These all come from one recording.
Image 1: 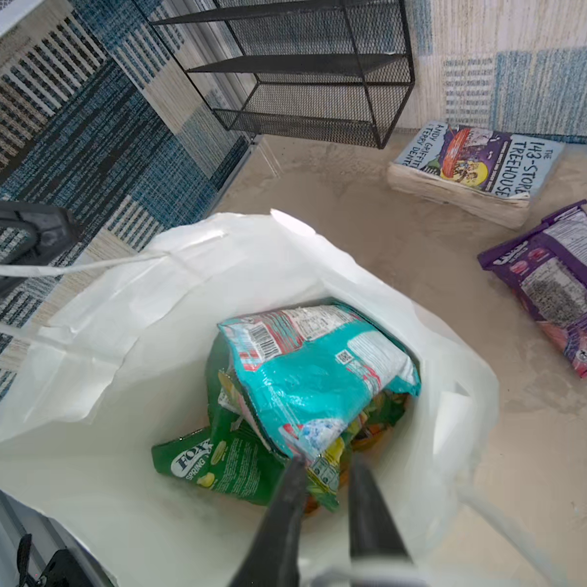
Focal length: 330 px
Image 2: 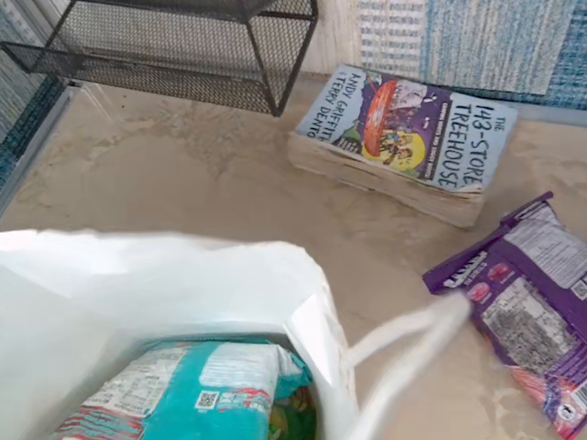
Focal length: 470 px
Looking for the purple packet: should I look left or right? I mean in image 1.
right

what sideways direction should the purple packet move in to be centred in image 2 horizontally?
left

